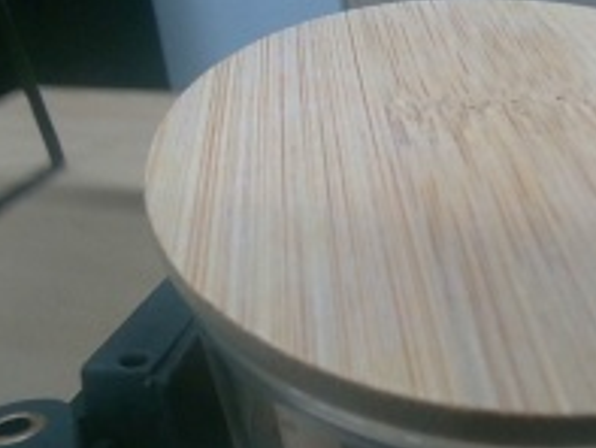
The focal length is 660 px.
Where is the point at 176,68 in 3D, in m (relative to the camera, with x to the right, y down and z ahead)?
(-0.336, -0.448, 1.993)

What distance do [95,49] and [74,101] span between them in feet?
3.690

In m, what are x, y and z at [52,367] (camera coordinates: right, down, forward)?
(-0.136, 0.082, 0.399)

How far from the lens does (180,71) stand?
1995 millimetres

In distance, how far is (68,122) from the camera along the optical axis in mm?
720

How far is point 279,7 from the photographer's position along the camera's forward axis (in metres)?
1.793

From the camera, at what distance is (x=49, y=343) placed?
0.417 m

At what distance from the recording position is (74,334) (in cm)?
42.1

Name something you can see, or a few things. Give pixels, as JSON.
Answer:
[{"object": "jar", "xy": [512, 334]}]

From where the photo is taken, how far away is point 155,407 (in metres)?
0.074

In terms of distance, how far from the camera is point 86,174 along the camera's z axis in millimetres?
611

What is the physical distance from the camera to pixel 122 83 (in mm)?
1861
